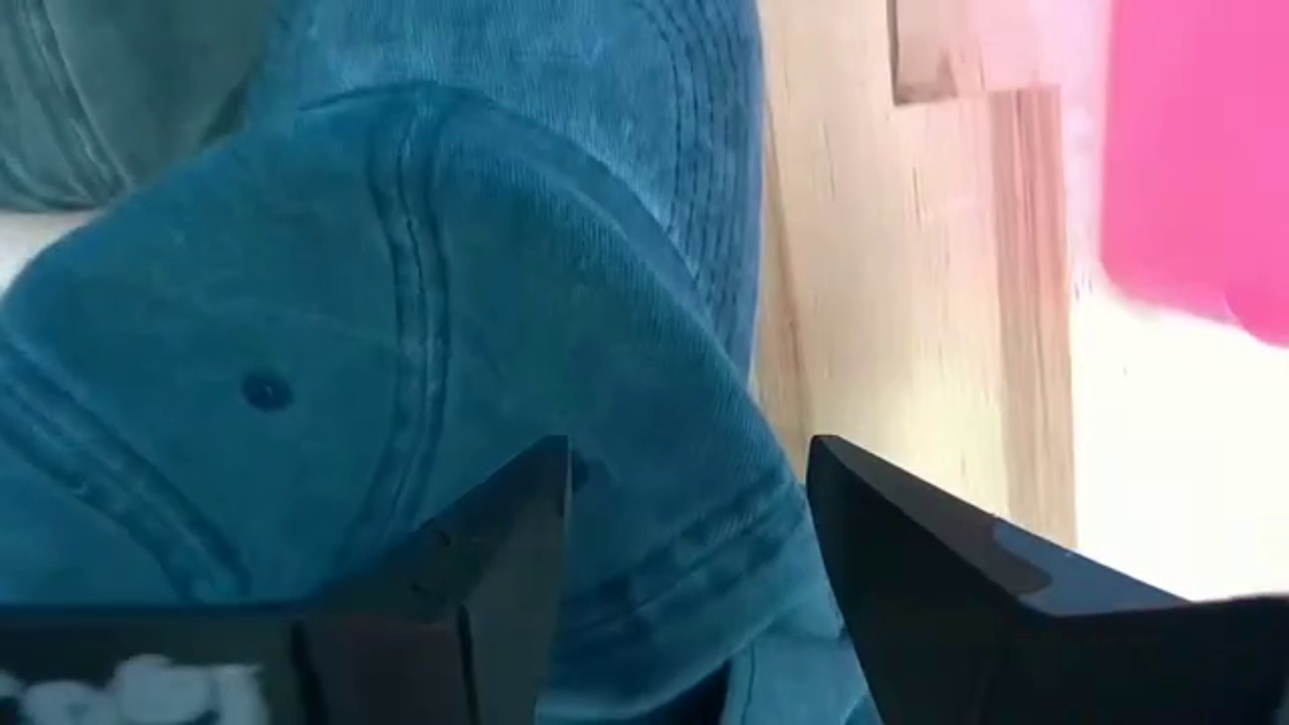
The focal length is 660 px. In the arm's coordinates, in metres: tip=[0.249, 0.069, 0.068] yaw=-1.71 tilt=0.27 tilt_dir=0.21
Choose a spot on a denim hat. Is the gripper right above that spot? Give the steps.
Denim hat: at (123, 69)
Going straight down, the gripper lands at: (704, 462)
Error right in the image ≈ -0.144 m
Error up in the image ≈ 0.084 m
Image right, in the arm's axes = (cos(yaw), sin(yaw)) = (cos(-1.71), sin(-1.71)) = (-0.139, -0.990)
Image up, in the arm's axes = (-sin(yaw), cos(yaw)) = (0.990, -0.139)
Move = error right · image right + error up · image up = -0.144 · (-0.139, -0.990) + 0.084 · (0.990, -0.139) = (0.103, 0.131) m
New position = tip + move = (0.249, 0.069) + (0.103, 0.131) = (0.352, 0.200) m
Distance to move = √(0.103² + 0.131²) = 0.167 m
Lined up (within 0.02 m)? 0.167 ≥ 0.02, so no
